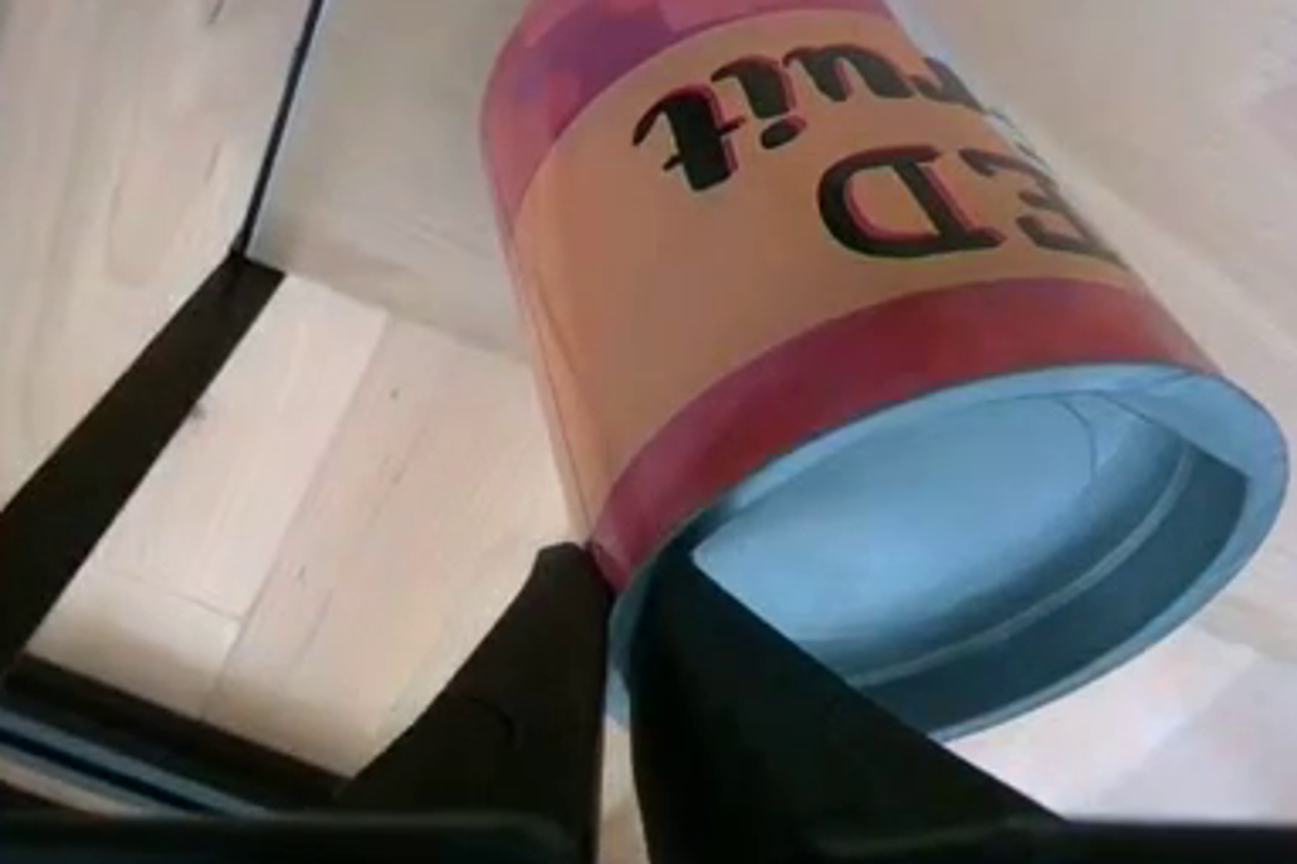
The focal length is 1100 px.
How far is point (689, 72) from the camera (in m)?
0.119
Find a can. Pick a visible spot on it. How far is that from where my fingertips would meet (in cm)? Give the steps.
Where the fingertips would meet: pixel (605, 589), depth: about 11.0 cm
Can: pixel (895, 415), depth: about 8.7 cm
Ahead = object depth - fingertip depth = 8.7 - 11.0 = -2.3 cm
Right of the fingertips: about 2.1 cm
Down from the fingertips: about -1.8 cm
Distance = sqrt(ahead^2 + right^2 + down^2) = sqrt((-2.3)^2 + 2.1^2 + (-1.8)^2) = 3.6 cm
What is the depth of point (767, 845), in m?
0.062
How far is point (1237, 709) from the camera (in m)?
0.278
